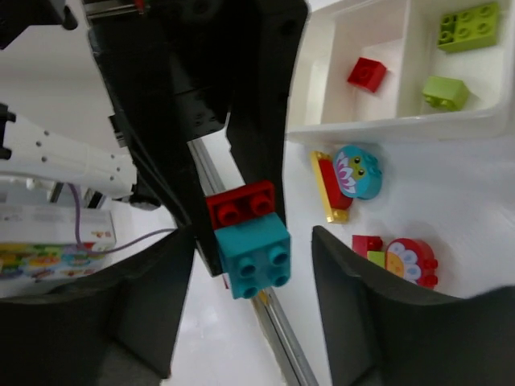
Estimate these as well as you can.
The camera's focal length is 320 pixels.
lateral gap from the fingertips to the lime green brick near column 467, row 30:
right by 0.20 metres
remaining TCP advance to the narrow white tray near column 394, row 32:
0.29 metres
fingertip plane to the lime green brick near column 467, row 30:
0.23 metres
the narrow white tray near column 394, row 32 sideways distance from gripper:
right by 0.15 metres
